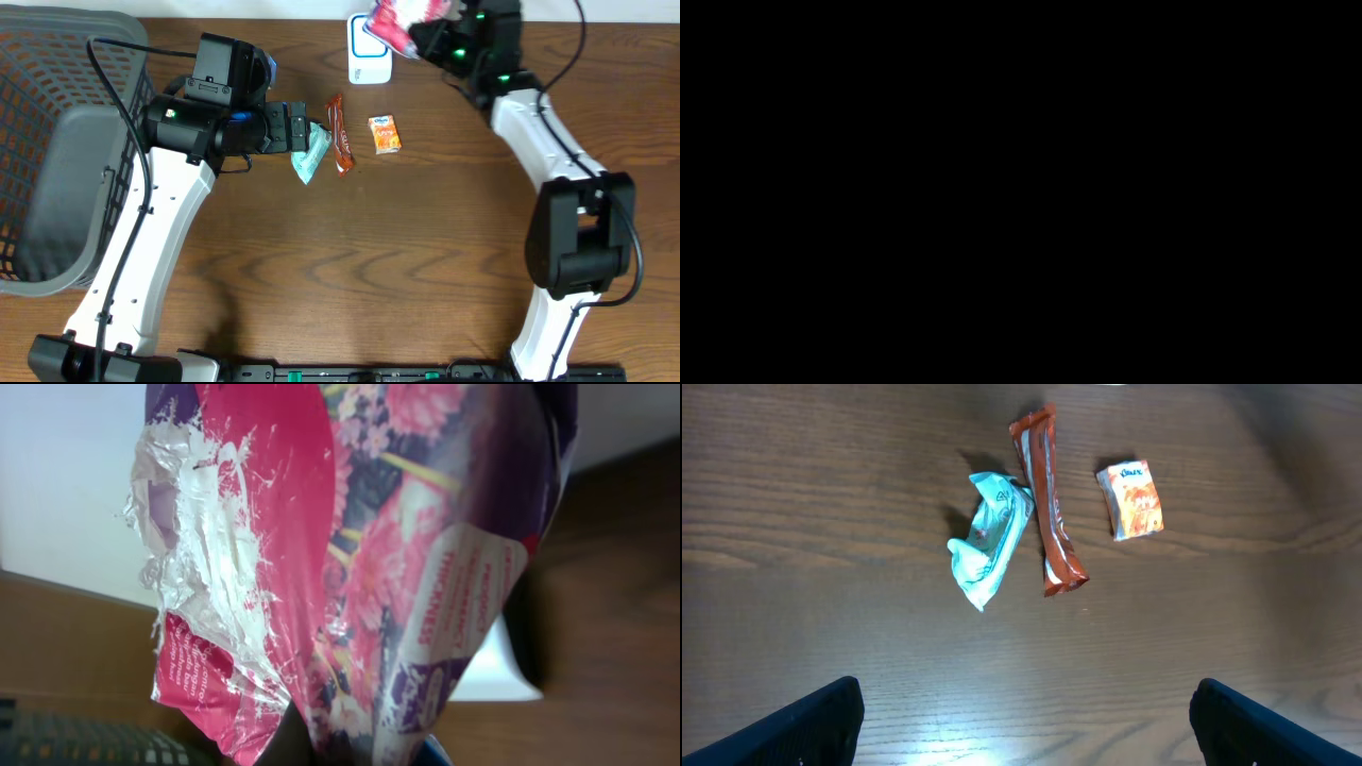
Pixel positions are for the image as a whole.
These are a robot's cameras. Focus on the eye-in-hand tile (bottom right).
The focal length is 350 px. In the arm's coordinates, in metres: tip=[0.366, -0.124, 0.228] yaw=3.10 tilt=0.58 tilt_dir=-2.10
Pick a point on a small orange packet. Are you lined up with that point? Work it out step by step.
Small orange packet: pixel (1131, 499)
Going straight down, the gripper lands at: (949, 623)
Offset right in the picture ≈ 0.168 m
Offset up in the picture ≈ 0.121 m
Picture right, in the arm's axes = (cos(yaw), sin(yaw)) = (cos(3.10), sin(3.10)) = (-0.999, 0.042)
Picture up, in the arm's axes = (-sin(yaw), cos(yaw)) = (-0.042, -0.999)
Move = offset right * picture right + offset up * picture up = 0.168 * (-0.999, 0.042) + 0.121 * (-0.042, -0.999) = (-0.173, -0.114) m
New position = tip + move = (0.366, -0.124) + (-0.173, -0.114) = (0.193, -0.238) m
Length of the move = sqrt((-0.173)^2 + (-0.114)^2) = 0.207 m
Lined up (within 0.02 m)? 0.207 >= 0.02, so no
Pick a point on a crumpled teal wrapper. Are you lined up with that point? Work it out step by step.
Crumpled teal wrapper: pixel (990, 541)
Going straight down, the gripper lands at: (949, 623)
Offset right in the picture ≈ 0.029 m
Offset up in the picture ≈ 0.072 m
Picture right, in the arm's axes = (cos(yaw), sin(yaw)) = (cos(3.10), sin(3.10)) = (-0.999, 0.042)
Picture up, in the arm's axes = (-sin(yaw), cos(yaw)) = (-0.042, -0.999)
Move = offset right * picture right + offset up * picture up = 0.029 * (-0.999, 0.042) + 0.072 * (-0.042, -0.999) = (-0.032, -0.071) m
New position = tip + move = (0.366, -0.124) + (-0.032, -0.071) = (0.334, -0.195) m
Length of the move = sqrt((-0.032)^2 + (-0.071)^2) = 0.078 m
Lined up (within 0.02 m)? 0.078 >= 0.02, so no
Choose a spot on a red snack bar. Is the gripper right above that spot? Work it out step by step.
Red snack bar: pixel (1047, 501)
Going straight down, the gripper lands at: (949, 623)
Offset right in the picture ≈ 0.084 m
Offset up in the picture ≈ 0.115 m
Picture right, in the arm's axes = (cos(yaw), sin(yaw)) = (cos(3.10), sin(3.10)) = (-0.999, 0.042)
Picture up, in the arm's axes = (-sin(yaw), cos(yaw)) = (-0.042, -0.999)
Move = offset right * picture right + offset up * picture up = 0.084 * (-0.999, 0.042) + 0.115 * (-0.042, -0.999) = (-0.089, -0.111) m
New position = tip + move = (0.366, -0.124) + (-0.089, -0.111) = (0.277, -0.235) m
Length of the move = sqrt((-0.089)^2 + (-0.111)^2) = 0.142 m
Lined up (within 0.02 m)? 0.142 >= 0.02, so no
